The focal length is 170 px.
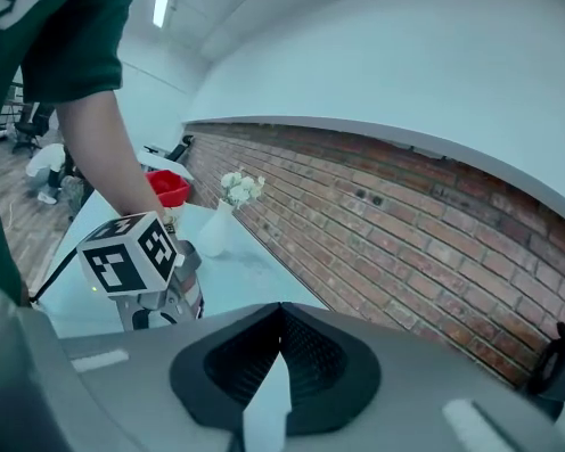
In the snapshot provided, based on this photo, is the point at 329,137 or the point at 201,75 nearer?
the point at 329,137

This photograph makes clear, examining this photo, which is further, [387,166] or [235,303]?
[387,166]

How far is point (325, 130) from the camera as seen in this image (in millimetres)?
803

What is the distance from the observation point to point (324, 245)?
0.71 meters

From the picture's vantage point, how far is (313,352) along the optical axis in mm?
78

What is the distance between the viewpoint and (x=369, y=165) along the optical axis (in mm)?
630

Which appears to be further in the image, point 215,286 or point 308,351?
point 215,286

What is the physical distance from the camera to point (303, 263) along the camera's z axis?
2.509ft

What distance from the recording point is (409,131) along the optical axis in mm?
427

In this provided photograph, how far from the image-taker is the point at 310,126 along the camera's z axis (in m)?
0.82

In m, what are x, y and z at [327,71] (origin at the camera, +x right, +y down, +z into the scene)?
(0.226, -0.781, 0.674)

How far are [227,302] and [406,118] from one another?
77.4cm

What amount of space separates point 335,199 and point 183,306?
2.196ft

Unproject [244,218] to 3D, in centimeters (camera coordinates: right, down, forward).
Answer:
(-25.1, -5.2, 111.9)

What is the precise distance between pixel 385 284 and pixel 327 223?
1.078ft

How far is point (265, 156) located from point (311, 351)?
1142mm

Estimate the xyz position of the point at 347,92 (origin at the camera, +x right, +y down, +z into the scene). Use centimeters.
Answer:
(27.4, -55.6, 58.4)

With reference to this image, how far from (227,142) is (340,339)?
1800mm

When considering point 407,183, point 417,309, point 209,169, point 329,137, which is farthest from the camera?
point 209,169

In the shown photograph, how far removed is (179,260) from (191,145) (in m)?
3.03

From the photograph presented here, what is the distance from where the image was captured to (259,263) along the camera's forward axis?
0.73 m

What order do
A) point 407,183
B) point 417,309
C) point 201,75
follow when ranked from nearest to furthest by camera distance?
point 417,309 → point 407,183 → point 201,75

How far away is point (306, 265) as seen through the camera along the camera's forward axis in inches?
29.53
